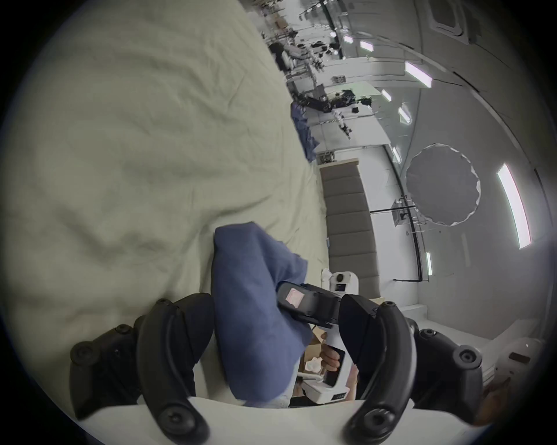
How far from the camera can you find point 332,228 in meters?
1.178

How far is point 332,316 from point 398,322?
14.5 cm

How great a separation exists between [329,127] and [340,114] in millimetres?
927

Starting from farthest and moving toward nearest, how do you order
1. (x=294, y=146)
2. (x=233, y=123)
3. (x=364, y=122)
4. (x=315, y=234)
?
(x=364, y=122), (x=315, y=234), (x=294, y=146), (x=233, y=123)

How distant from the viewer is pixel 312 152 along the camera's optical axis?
0.775 meters

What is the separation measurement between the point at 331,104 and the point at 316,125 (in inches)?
41.05

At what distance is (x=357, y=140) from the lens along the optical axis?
2547 millimetres

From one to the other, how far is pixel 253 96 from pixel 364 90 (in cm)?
422.7

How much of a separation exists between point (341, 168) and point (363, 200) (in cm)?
35.4

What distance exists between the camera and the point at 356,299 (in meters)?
0.089

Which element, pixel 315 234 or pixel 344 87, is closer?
pixel 315 234

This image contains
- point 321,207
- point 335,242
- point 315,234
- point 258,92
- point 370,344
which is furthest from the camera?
point 335,242

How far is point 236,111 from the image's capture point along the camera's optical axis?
0.559 feet

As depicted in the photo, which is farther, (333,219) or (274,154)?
(333,219)

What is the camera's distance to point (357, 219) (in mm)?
1128

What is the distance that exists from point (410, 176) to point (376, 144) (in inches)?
58.43

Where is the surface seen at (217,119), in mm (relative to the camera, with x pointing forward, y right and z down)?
(137, -62, -105)

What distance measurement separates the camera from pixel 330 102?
2.104 m

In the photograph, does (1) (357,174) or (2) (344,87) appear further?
(2) (344,87)

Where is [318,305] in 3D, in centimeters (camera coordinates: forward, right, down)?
(18.9, 5.0, 10.4)

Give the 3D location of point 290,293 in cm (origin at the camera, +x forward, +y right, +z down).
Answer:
(18.6, 1.4, 8.5)

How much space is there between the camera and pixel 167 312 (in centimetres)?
6.2

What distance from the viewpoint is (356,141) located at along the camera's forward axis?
2.547 m
